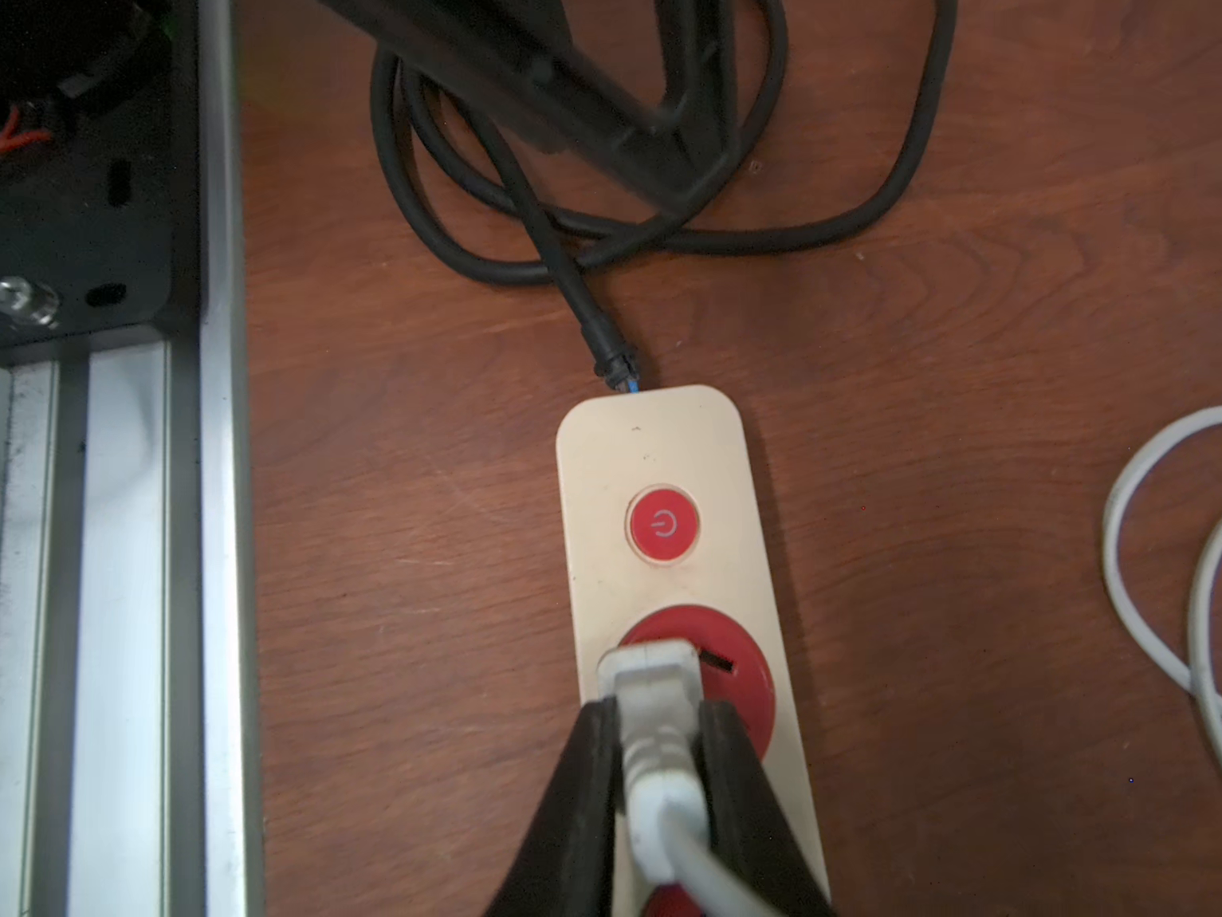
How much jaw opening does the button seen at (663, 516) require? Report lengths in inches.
0.6in
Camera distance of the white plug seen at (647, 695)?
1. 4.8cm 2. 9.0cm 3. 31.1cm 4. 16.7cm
2
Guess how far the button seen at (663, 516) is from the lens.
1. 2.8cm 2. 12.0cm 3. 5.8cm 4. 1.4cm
2
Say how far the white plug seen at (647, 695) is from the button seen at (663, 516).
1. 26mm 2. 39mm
2
